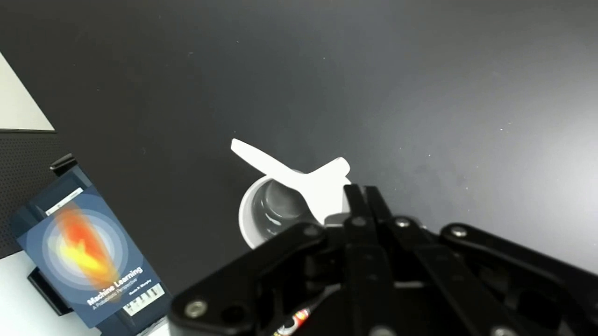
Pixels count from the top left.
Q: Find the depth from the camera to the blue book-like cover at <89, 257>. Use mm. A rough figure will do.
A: 687 mm.
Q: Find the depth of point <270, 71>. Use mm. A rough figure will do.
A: 430 mm.
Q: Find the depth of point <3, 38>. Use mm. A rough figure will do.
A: 426 mm.
